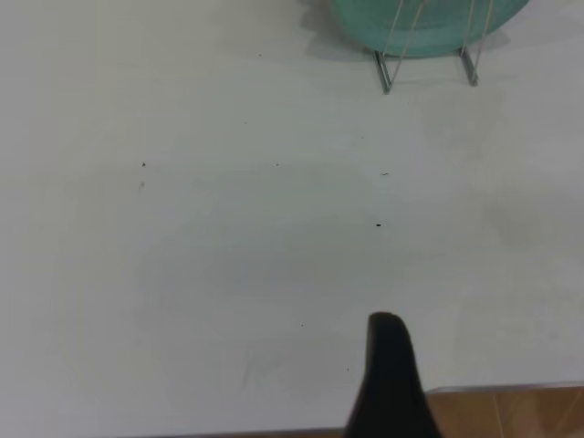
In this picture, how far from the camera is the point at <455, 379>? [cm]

42.2 cm

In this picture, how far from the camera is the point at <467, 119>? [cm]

52.6 cm

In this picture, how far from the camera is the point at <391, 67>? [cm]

55.4 cm

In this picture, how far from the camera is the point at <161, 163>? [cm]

50.6 cm

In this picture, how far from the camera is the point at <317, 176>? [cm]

50.0 cm

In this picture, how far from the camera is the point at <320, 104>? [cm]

53.5 cm

